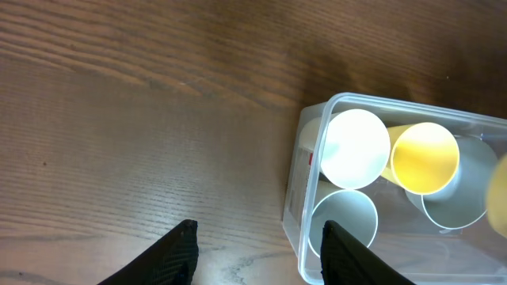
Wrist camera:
left or right of the jaws: the white cup @ 344,206
Right.
Distance between end-effector fingertips and the yellow cup @ 421,169?
26.7 cm.
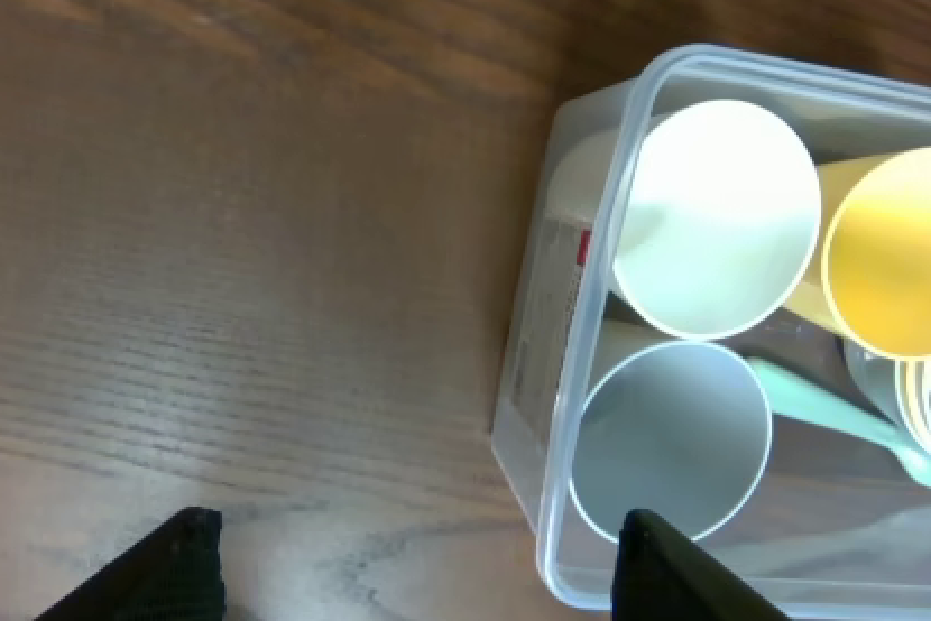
left or right of the jaws: the white cup @ 674,438
Right.
Distance between end-effector fingertips and the yellow cup @ 911,274?
26.9 cm.
